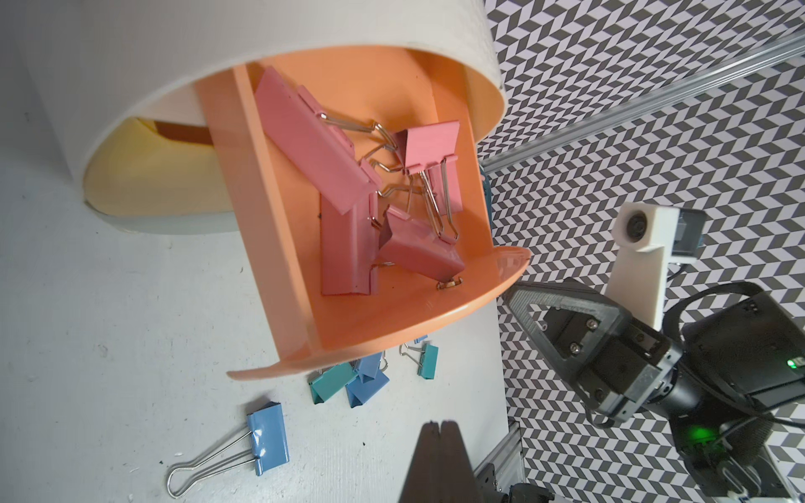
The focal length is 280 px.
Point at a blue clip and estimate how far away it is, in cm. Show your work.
Position in the image: (362, 390)
Edge pixels: (348, 396), (388, 380)
Size in pixels = sqrt((388 - 348)^2 + (396 - 380)^2) = 43 px
True size ≈ 5.4 cm
Depth = focal length * true size / size in pixels = 280 * 5.4 / 43 = 35.2 cm
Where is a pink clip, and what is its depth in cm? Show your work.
Position in the image: (314, 143)
Edge pixels: (289, 158), (326, 124)
Size in pixels = sqrt((326 - 289)^2 + (158 - 124)^2) = 50 px
True size ≈ 2.1 cm
Depth = focal length * true size / size in pixels = 280 * 2.1 / 50 = 11.8 cm
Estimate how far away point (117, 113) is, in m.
0.087
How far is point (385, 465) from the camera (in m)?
0.380
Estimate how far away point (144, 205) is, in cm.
13.4
